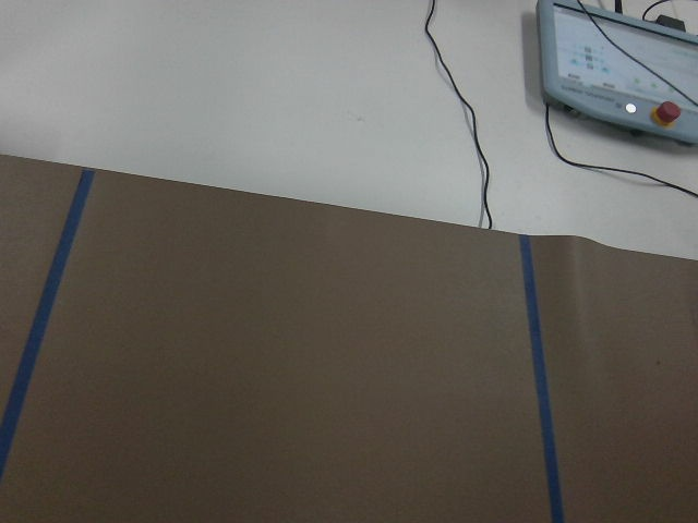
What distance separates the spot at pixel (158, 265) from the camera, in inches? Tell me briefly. It's roughly 16.3 inches from the lens.
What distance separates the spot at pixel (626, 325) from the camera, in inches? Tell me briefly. It's roughly 18.8 inches from the lens.
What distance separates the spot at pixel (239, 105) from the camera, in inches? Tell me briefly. It's roughly 24.9 inches from the lens.
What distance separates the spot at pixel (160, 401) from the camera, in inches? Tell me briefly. It's roughly 14.7 inches from the lens.
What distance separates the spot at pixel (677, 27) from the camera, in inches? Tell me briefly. It's roughly 33.9 inches from the lens.
